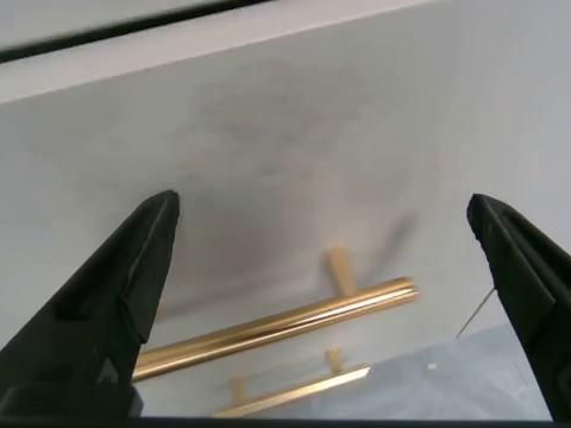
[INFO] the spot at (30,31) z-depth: 0.119 m
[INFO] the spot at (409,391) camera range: 0.578 m
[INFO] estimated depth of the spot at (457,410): 0.557 m
